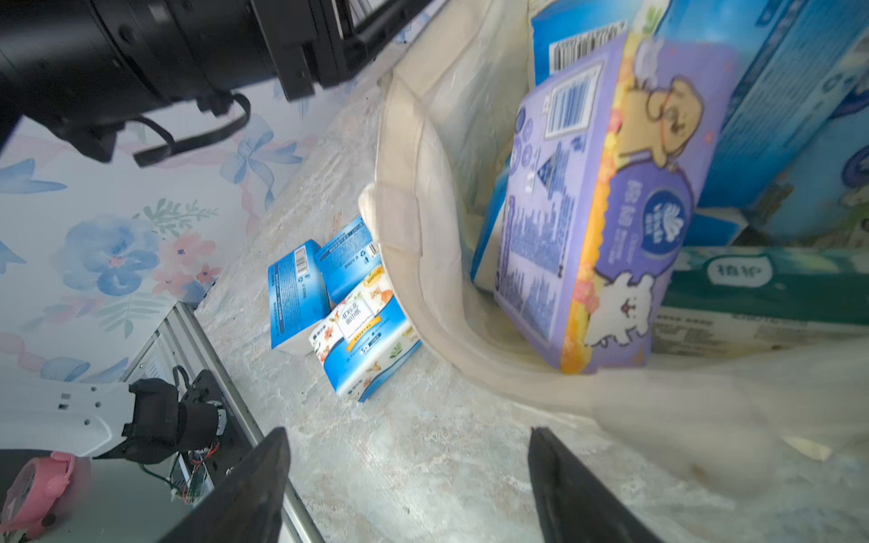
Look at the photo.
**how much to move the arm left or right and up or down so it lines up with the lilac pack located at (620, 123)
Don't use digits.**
Right by three inches, up by three inches

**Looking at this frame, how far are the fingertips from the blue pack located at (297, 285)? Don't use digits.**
Fifteen inches

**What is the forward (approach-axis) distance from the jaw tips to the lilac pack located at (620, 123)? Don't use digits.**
Three inches

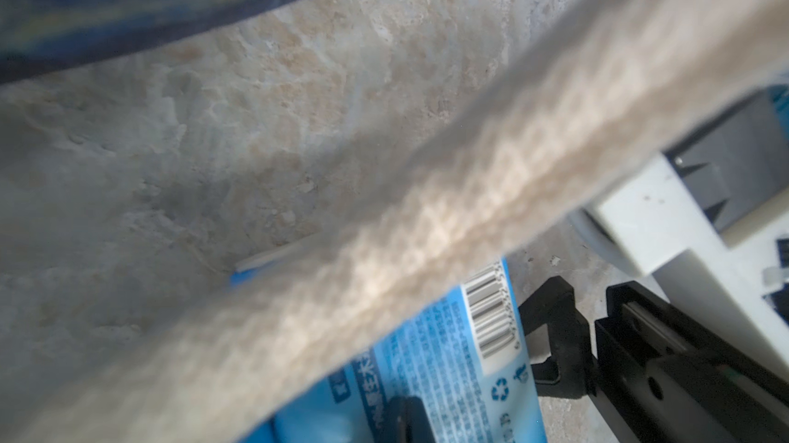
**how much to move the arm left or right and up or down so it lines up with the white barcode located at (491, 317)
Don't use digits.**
Right by one inch, up by one inch

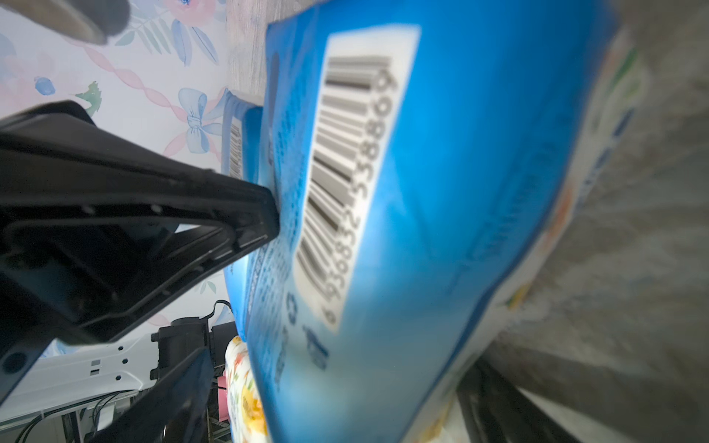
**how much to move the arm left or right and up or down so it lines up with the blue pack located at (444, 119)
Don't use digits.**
Right by one inch, up by three inches

